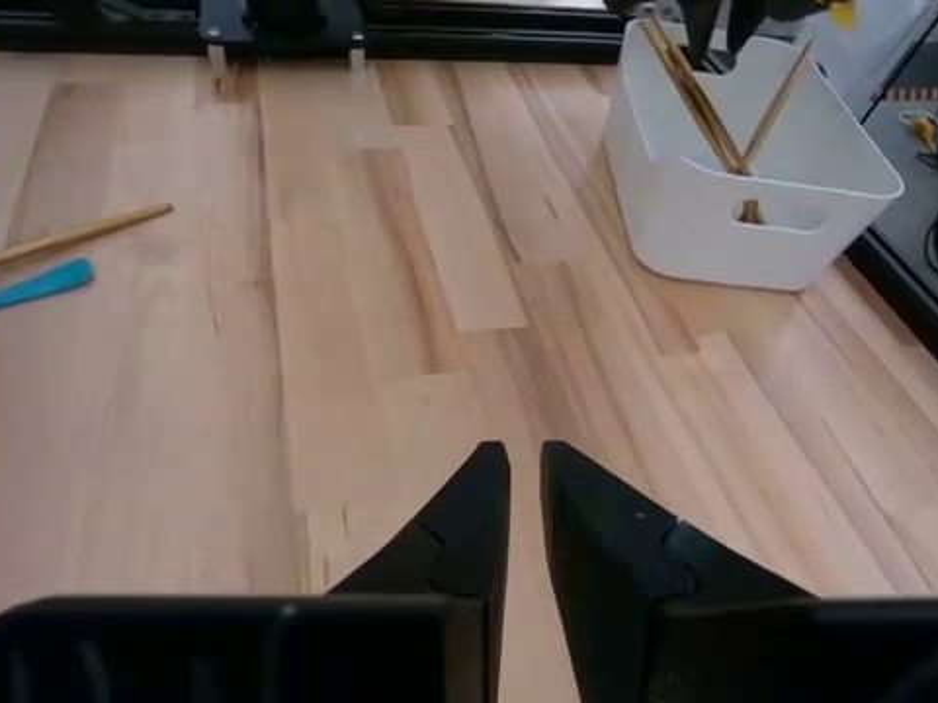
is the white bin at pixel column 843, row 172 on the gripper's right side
Yes

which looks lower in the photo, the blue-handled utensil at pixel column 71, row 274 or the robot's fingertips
The robot's fingertips

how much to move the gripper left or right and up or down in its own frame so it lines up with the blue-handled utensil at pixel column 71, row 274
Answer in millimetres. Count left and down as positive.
221, 20

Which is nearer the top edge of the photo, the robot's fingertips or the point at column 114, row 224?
The point at column 114, row 224

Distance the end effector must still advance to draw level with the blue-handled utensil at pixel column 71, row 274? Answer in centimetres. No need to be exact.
23

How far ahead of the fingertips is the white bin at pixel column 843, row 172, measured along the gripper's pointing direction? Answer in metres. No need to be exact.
0.31

